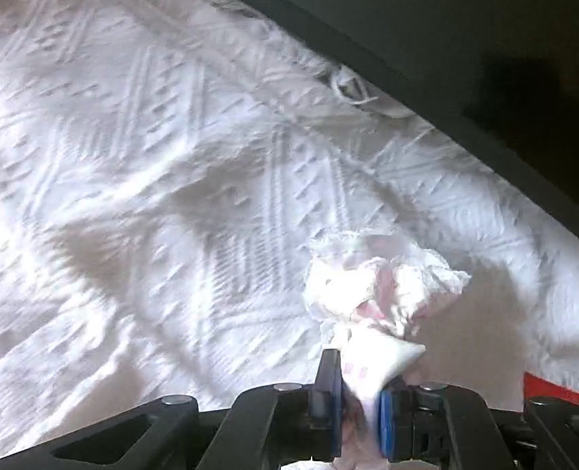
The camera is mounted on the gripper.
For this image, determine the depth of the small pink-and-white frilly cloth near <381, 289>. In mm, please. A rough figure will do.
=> approximately 137 mm
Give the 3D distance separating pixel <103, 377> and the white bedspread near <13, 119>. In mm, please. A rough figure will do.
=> approximately 138 mm
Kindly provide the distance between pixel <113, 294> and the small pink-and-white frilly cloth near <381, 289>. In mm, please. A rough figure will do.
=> approximately 113 mm
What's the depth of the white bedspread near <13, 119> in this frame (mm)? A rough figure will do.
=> approximately 223 mm
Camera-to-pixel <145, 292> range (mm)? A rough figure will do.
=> approximately 200 mm
